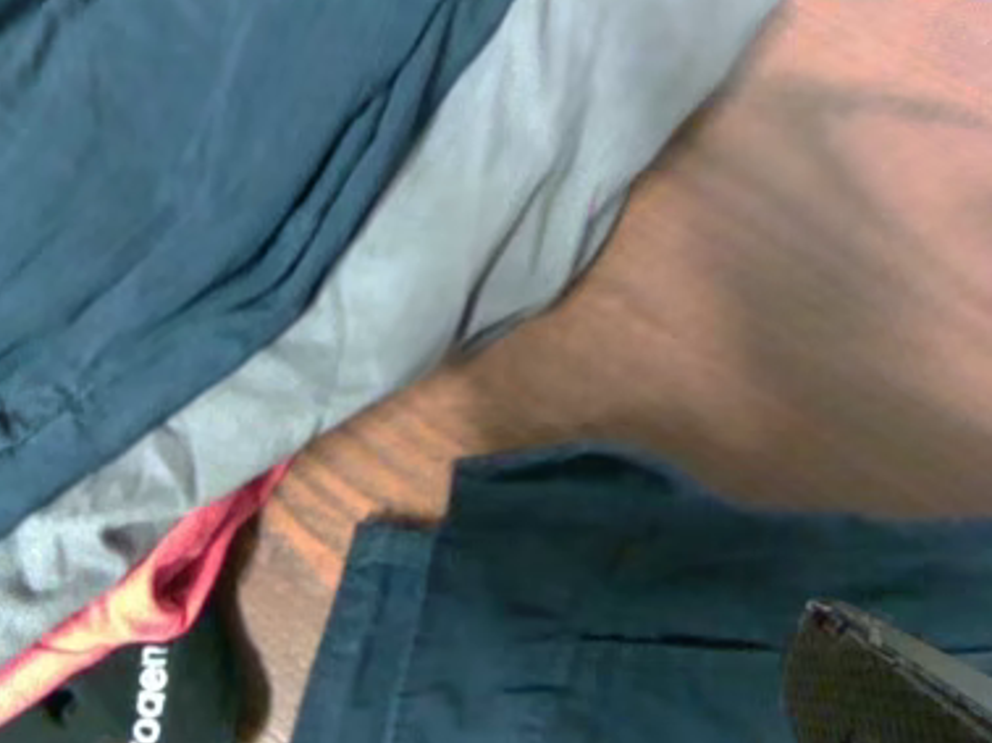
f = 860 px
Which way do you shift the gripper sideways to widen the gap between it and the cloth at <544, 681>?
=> left
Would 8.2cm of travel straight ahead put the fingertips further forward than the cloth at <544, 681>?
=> No
